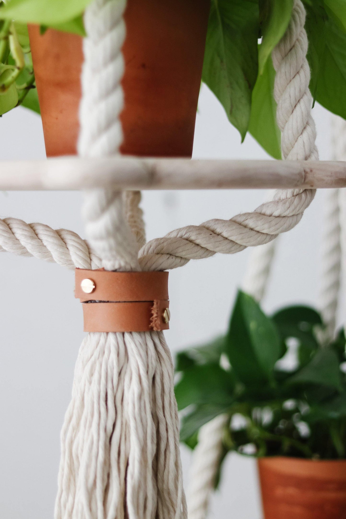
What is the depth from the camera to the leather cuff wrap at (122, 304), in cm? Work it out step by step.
Opposite edges: (75, 296), (168, 296)
True size parallel to the image plane ≈ 5.5 cm
Size in pixels = 168 - 75 = 93 px
Focal length ≈ 1110 px
Depth = focal length × true size / size in pixels = 1110 × 5.5 / 93 = 65.6 cm
